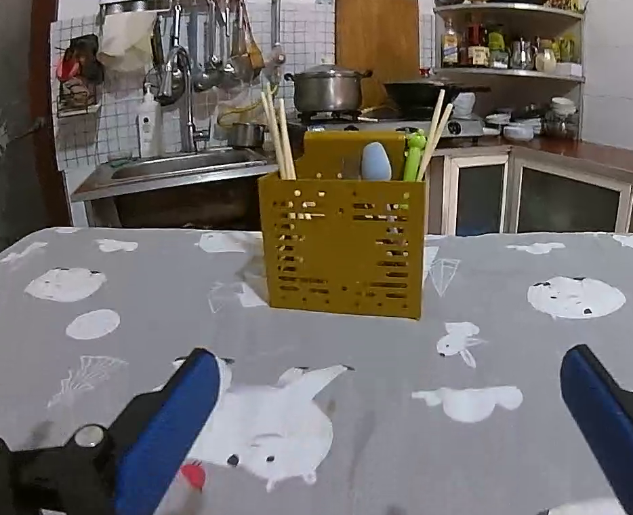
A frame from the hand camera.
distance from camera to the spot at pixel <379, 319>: 38.7cm
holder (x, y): <345, 248>
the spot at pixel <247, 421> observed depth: 27.2cm
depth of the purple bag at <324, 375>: purple bag not visible
